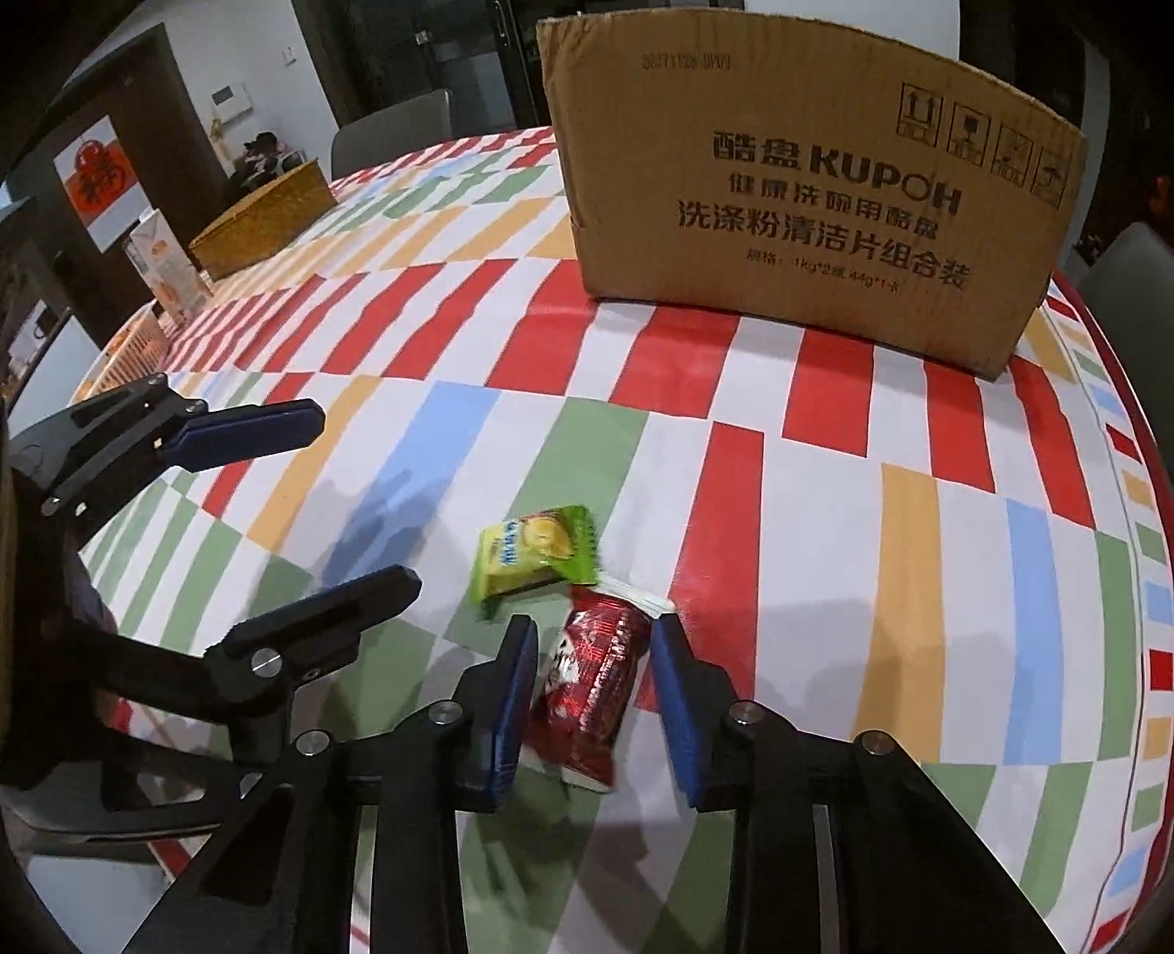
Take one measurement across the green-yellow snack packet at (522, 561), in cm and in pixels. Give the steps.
Actual size ≈ 4.5 cm
Opposite edges: (471, 577), (597, 538)
Apparent size = √((597 - 471)² + (577 - 538)²) = 132 px
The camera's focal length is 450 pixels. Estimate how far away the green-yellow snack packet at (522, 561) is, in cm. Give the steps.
Distance from the camera = focal length × actual size / apparent size = 450 × 4.5 / 132 = 15.3 cm
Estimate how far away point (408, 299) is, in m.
0.264
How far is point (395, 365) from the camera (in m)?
0.227
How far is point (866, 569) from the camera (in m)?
0.135
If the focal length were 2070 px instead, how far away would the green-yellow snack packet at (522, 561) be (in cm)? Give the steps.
Distance from the camera = focal length × actual size / apparent size = 2070 × 4.5 / 132 = 70.6 cm
